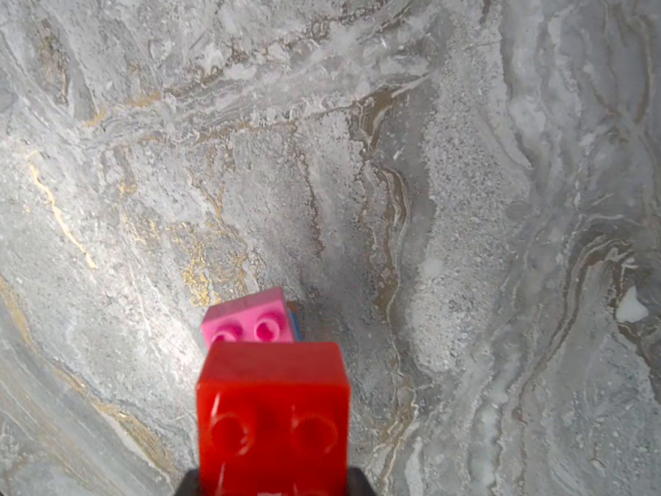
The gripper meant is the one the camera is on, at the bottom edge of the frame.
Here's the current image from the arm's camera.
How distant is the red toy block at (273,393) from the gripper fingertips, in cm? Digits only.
3.1
